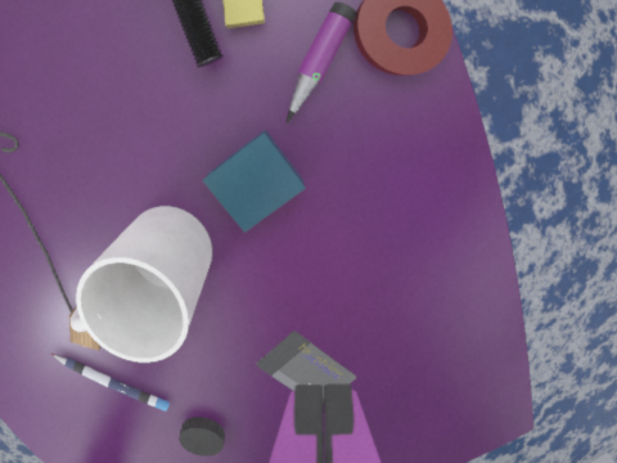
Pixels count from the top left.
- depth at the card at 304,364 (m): 0.367
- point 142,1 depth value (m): 0.250
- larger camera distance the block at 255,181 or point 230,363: point 230,363
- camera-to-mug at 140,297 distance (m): 0.297
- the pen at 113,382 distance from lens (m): 0.354
